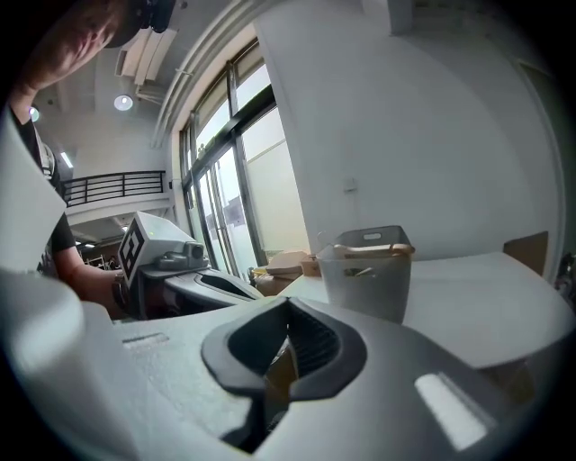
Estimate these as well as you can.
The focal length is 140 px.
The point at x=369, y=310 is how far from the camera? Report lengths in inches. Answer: 12.2in
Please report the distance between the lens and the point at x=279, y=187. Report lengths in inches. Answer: 60.3in
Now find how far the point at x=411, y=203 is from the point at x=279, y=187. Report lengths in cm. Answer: 126.8cm
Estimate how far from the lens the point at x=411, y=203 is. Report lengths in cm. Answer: 63.6cm
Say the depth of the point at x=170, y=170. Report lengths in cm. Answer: 302.3cm
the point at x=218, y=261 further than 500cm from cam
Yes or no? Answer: no
